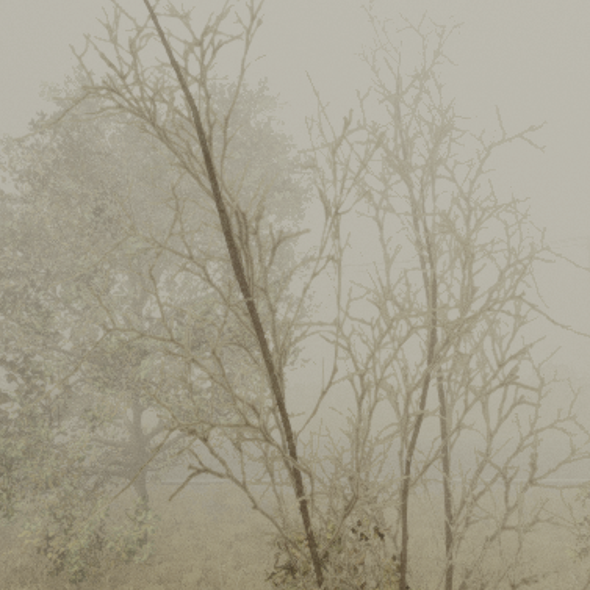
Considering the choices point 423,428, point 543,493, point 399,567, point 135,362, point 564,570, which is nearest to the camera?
point 399,567

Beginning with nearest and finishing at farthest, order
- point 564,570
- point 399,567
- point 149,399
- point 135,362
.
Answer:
point 399,567, point 135,362, point 149,399, point 564,570

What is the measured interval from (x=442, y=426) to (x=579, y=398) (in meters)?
29.4

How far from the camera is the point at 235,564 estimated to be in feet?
46.6

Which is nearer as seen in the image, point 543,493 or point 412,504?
point 412,504

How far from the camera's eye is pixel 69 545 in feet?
34.5

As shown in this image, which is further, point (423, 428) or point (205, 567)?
point (423, 428)

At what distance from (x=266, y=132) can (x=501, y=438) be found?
21963 millimetres

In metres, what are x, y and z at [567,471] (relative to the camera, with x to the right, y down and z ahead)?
(11.68, 7.64, 21.56)

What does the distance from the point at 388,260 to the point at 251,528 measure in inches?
497

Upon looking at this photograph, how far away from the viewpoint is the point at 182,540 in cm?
1500

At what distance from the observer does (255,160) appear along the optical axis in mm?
14836

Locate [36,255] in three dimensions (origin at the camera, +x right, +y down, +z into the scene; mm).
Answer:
(-6857, -1014, 13159)

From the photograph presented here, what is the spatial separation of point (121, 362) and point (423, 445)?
19.5 m

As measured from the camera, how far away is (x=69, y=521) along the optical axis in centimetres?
1219

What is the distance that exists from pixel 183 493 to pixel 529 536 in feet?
41.8

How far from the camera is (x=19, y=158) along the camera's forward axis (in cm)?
1430

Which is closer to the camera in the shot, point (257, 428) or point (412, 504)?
point (257, 428)

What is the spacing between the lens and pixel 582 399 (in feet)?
104

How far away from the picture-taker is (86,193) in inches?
448

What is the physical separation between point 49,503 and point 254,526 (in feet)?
21.7

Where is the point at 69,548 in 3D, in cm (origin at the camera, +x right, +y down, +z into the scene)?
(-482, 542, 1041)

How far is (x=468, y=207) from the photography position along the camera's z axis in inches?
292
